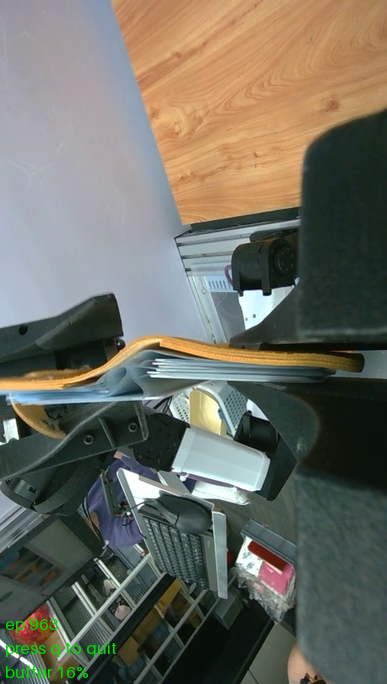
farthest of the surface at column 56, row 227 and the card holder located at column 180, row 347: surface at column 56, row 227
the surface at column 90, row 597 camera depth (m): 3.67
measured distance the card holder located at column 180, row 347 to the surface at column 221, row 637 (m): 4.78
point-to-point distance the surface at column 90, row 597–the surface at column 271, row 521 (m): 2.16
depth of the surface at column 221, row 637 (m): 3.69
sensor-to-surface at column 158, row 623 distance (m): 3.83
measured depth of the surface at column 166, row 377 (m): 0.12
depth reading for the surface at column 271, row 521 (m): 3.17
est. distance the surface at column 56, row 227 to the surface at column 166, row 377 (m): 0.58
